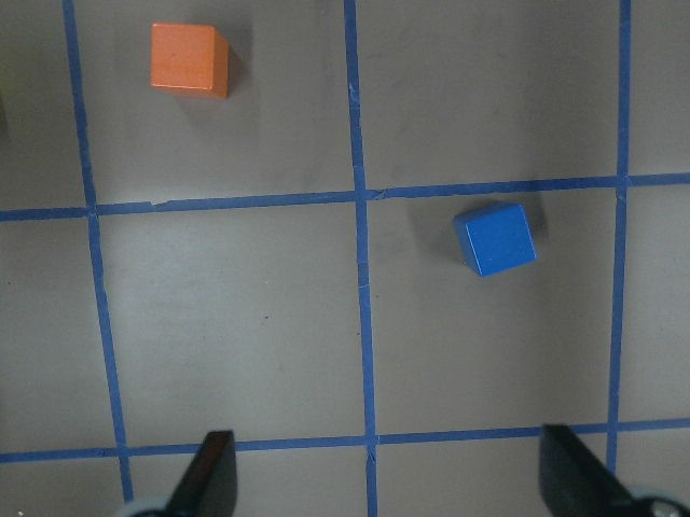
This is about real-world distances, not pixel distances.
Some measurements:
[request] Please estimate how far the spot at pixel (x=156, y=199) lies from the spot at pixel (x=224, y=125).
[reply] Approximately 9.2 cm.
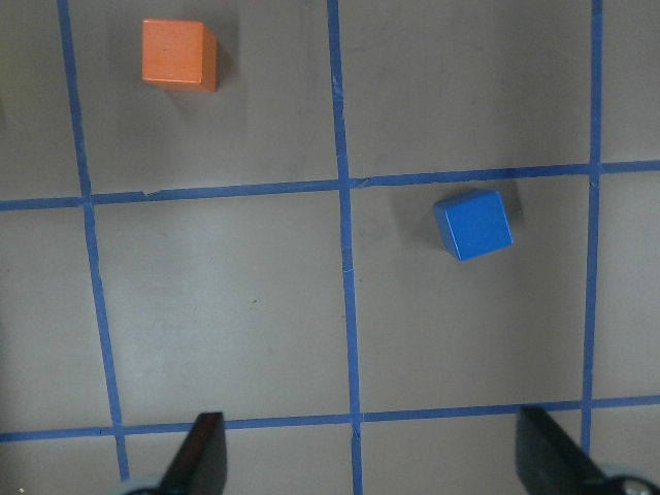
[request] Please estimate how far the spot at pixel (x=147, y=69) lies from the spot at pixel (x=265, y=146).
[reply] Approximately 11.7 cm.
